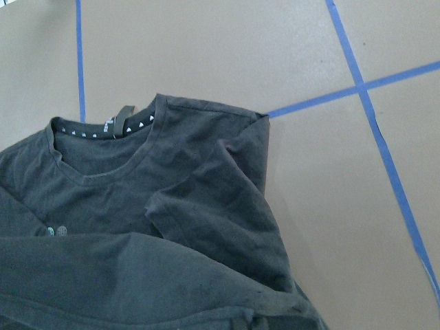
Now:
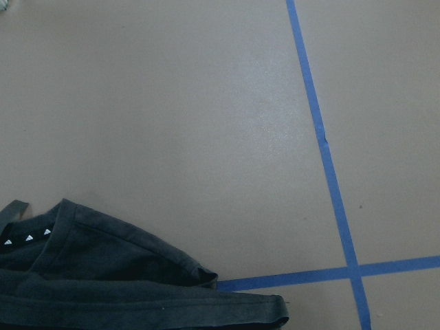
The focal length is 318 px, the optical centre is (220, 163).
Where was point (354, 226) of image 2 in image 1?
[359, 58]
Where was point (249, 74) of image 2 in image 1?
out of view
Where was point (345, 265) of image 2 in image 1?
[354, 84]
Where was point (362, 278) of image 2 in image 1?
[367, 90]
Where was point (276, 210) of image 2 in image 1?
[299, 60]
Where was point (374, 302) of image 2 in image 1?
[377, 104]
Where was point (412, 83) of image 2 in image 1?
out of view
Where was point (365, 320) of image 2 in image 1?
[371, 116]
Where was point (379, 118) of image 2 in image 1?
out of view
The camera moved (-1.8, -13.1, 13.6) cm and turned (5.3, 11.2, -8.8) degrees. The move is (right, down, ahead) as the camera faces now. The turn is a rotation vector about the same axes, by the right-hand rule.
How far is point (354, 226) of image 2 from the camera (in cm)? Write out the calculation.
Match in image 1: (359, 58)
Lens distortion: small
With the camera's turn undone = (359, 58) rotated by (-5.3, -11.2, 8.8) degrees = (299, 111)
Shift in y = 111 - 226 = -115 px
Pixels from centre = 111 - 163 = -52 px
Depth = (focal length · move down - pixels from centre · move ahead) / shift = (318 · (-13.1) - (-52) · 13.6) / (-115) = (-4165.8 - (-707.2)) / (-115) = -3458.6 / (-115) = 30.1 cm
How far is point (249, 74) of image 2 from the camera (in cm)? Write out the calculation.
Match in image 1: out of view, so can't triangulate
Depth by eye ≈ 36.9 cm
